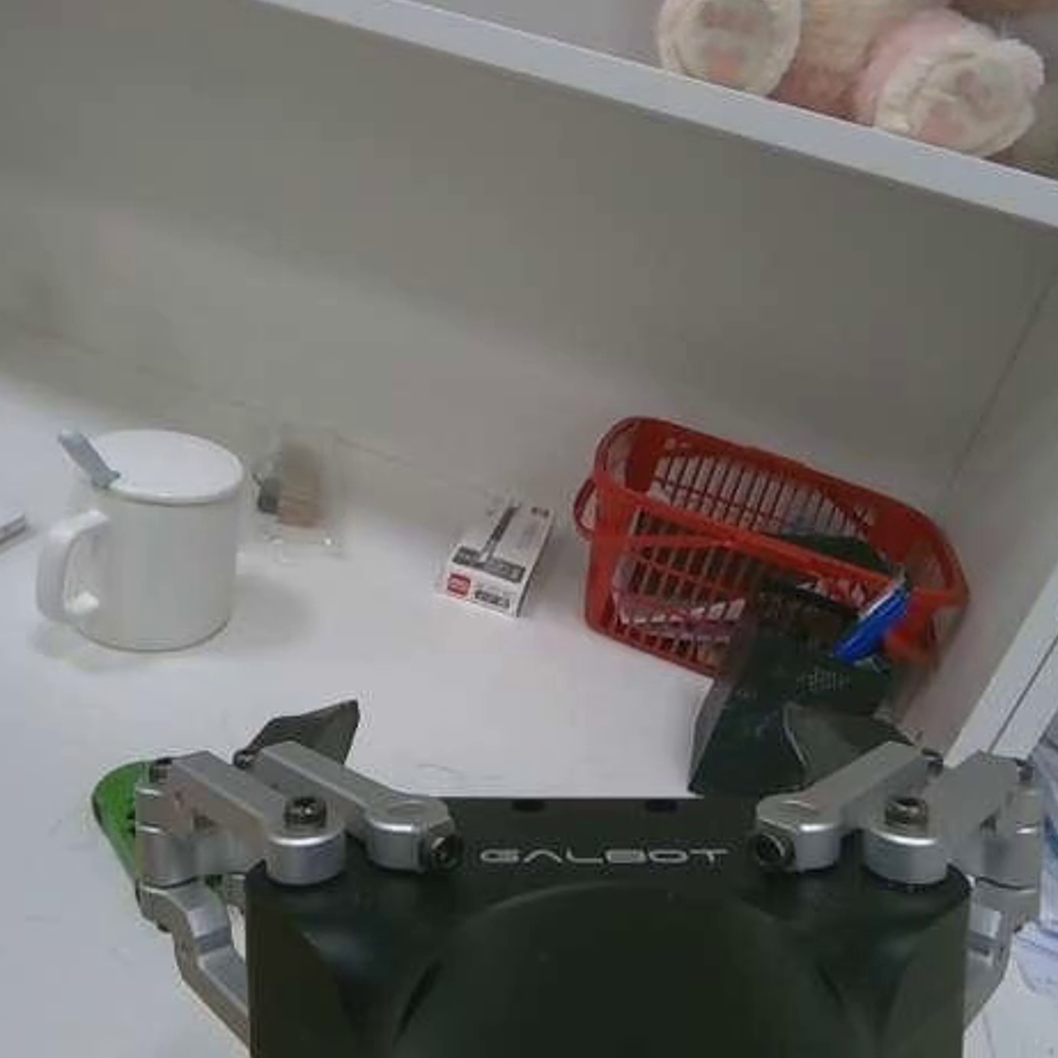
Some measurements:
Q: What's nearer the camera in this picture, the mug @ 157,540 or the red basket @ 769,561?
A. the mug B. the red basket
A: A
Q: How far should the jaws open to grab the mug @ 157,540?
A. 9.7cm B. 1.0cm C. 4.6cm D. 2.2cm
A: A
